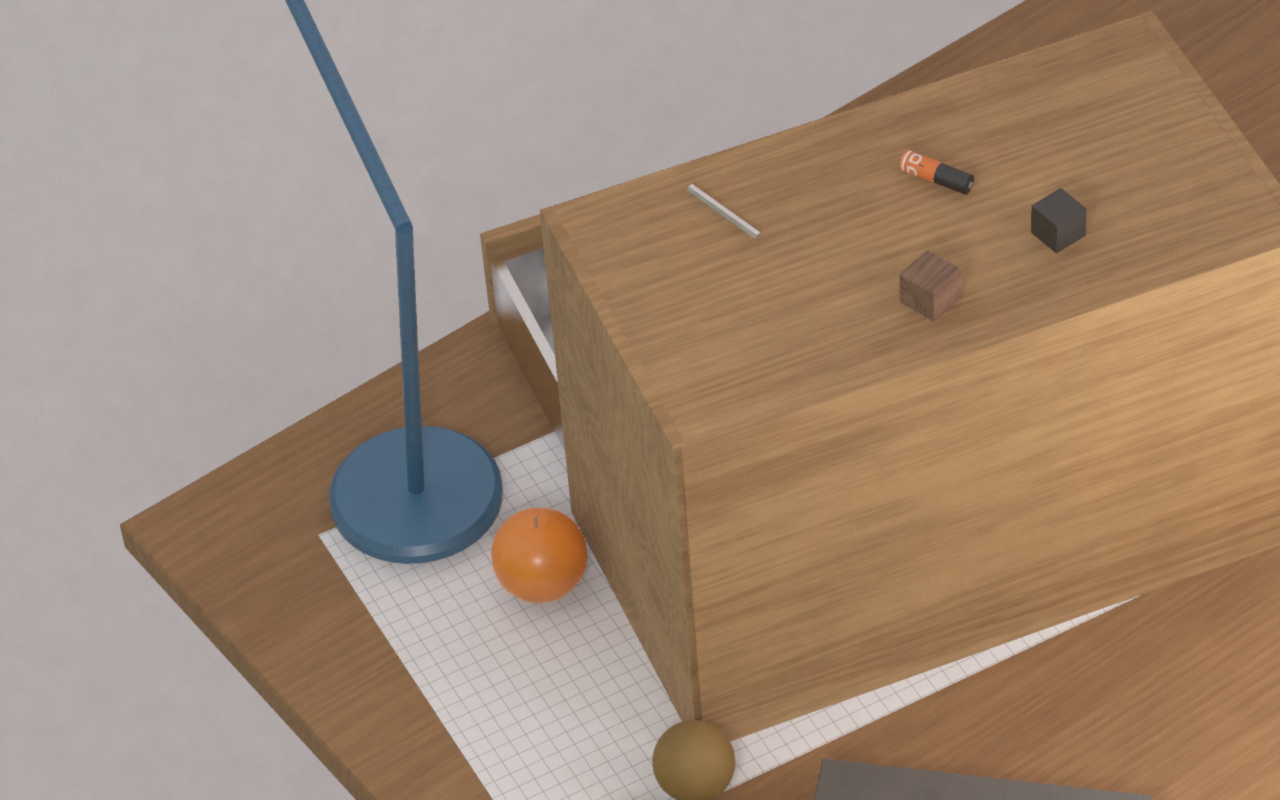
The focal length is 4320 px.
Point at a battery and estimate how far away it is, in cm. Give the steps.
Pixel: (936, 172)
Edge pixels: (901, 158), (972, 186)
Size in the image = sqrt((972 - 901)^2 + (186 - 158)^2) = 76 px
Real size ≈ 5.3 cm
Depth = focal length * real size / size in the image = 4320 * 5.3 / 76 = 301.3 cm
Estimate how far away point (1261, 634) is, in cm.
300.9
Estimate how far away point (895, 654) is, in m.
2.976
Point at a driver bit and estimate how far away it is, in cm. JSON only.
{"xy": [724, 212], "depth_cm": 287.4}
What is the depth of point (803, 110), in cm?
468.7
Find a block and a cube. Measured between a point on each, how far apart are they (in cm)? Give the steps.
Block: pixel (930, 285), depth ≈ 278.5 cm
Cube: pixel (1058, 220), depth ≈ 282.2 cm
Difference across the image ≈ 9.7 cm
Depth difference = 282.2 - 278.5 = 3.7 cm
Total distance = sqrt(difference across the image^2 + depth difference^2) = sqrt(9.7^2 + 3.7^2) = 10.4 cm
